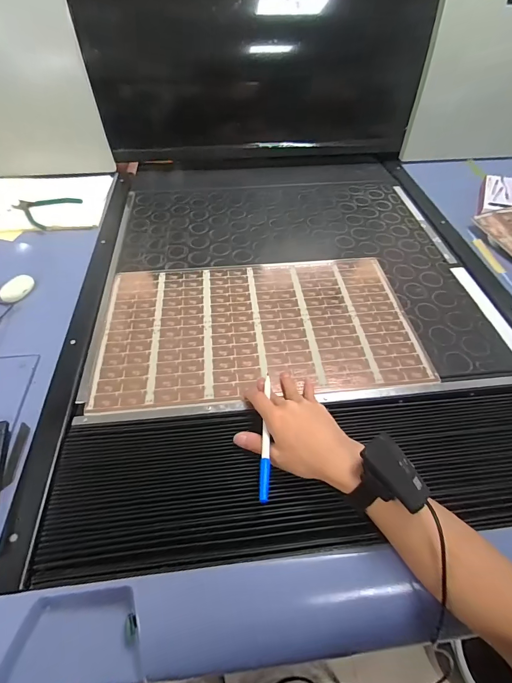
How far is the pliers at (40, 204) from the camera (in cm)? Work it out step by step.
Edges: (11, 206), (82, 203)
Real size across the line of sight: about 16.5 cm
Size in the image = sqrt((82 - 11)^2 + (206 - 203)^2) = 71 px
Focal length: about 340 px
Depth = focal length * real size / size in the image = 340 * 16.5 / 71 = 79.0 cm
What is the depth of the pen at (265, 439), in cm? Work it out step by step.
Edges: (269, 375), (262, 504)
Real size across the line of sight: about 15.9 cm
Size in the image = sqrt((269 - 262)^2 + (504 - 375)^2) = 129 px
Depth = focal length * real size / size in the image = 340 * 15.9 / 129 = 41.9 cm
